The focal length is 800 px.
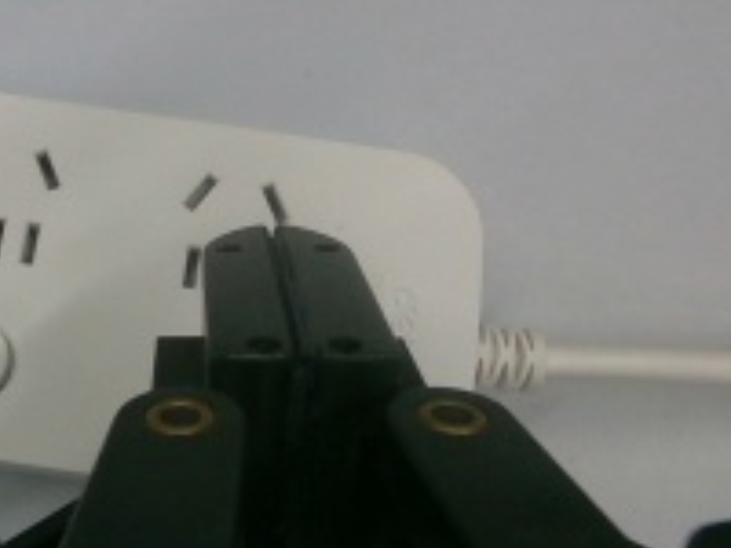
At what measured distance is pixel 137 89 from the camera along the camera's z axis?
181mm

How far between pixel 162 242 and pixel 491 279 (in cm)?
7.8

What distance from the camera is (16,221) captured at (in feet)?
0.45

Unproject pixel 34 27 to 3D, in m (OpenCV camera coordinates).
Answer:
(-0.078, -0.059, 0.180)

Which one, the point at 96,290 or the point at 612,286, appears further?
the point at 612,286

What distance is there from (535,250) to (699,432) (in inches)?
2.07

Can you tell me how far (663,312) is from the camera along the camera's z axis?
0.19 m

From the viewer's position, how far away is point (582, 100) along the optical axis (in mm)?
203

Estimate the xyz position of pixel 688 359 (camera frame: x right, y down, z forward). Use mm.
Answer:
(62, 17, 171)

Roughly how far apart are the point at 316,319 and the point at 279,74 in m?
0.11

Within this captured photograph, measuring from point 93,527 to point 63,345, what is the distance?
8.1 centimetres

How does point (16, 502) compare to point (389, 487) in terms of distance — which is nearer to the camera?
point (389, 487)

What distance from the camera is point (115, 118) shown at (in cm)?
14.6

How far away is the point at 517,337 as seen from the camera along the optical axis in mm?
162

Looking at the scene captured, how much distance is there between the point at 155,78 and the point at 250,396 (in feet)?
0.40

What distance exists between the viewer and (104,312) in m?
0.14

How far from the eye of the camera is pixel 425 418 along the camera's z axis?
0.08m

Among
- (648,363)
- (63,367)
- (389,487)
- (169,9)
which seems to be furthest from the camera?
(169,9)

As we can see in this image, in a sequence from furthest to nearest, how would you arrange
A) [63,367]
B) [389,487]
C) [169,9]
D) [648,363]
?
[169,9]
[648,363]
[63,367]
[389,487]

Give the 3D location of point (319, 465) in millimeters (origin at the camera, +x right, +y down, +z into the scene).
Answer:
(-5, 21, 86)

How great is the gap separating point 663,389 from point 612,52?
0.08m

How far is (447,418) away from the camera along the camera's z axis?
0.269ft

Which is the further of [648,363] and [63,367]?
[648,363]
